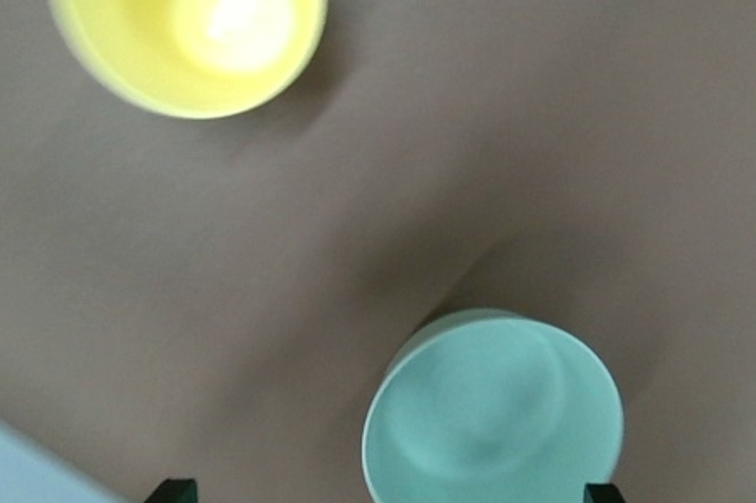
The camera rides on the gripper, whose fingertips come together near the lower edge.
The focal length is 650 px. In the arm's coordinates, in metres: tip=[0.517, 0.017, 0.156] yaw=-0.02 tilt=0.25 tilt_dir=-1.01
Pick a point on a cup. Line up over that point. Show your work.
Cup: at (494, 418)
Going straight down, the gripper lands at: (366, 281)
Gap right in the image ≈ 0.063 m
Gap up in the image ≈ -0.080 m
Image right, in the arm's axes = (cos(yaw), sin(yaw)) = (cos(-0.02), sin(-0.02)) = (1.000, -0.020)
Image up, in the arm's axes = (-sin(yaw), cos(yaw)) = (0.020, 1.000)
Move = gap right × image right + gap up × image up = 0.063 × (1.000, -0.020) + (-0.080) × (0.020, 1.000) = (0.061, -0.081) m
Goal = tip + move = (0.517, 0.017) + (0.061, -0.081) = (0.578, -0.064) m
Length of the move = √(0.061² + (-0.081)²) = 0.101 m
Lined up before moving (within 0.02 m)? 0.101 ≥ 0.02, so no
